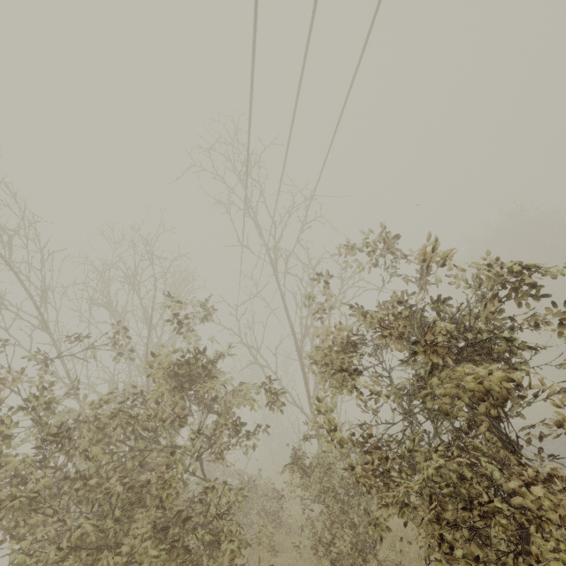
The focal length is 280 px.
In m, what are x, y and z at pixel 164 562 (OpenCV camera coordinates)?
(-1.61, 3.80, 3.86)

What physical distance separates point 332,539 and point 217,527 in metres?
2.36

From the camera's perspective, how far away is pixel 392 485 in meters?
3.35

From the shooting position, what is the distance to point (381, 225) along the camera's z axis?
3.84 metres

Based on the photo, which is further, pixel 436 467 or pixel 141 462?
pixel 141 462

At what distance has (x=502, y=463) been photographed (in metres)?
3.04

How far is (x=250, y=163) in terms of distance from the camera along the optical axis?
1146 cm

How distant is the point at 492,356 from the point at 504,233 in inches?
1202

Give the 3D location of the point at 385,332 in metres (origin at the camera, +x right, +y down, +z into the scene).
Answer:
(1.11, 0.54, 3.06)

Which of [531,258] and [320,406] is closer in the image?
[320,406]

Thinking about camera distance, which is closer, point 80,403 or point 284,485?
point 80,403

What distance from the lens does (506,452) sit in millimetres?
3148

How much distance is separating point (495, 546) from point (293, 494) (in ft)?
34.6

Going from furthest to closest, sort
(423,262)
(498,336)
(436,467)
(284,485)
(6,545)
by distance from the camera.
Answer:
(6,545) > (284,485) > (436,467) > (498,336) > (423,262)

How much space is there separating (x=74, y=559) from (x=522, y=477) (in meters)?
5.24

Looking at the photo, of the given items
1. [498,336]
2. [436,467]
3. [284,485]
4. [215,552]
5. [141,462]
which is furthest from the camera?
[284,485]

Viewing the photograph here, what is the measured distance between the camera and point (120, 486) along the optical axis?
152 inches

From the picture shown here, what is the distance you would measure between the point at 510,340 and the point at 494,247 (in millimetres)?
30857

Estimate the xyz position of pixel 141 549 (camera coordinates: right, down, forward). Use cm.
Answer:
(-178, 336, 356)

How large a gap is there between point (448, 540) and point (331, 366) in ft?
6.31

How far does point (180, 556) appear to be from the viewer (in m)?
3.96

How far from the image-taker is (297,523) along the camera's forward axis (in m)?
9.24

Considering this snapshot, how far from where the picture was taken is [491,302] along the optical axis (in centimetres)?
277
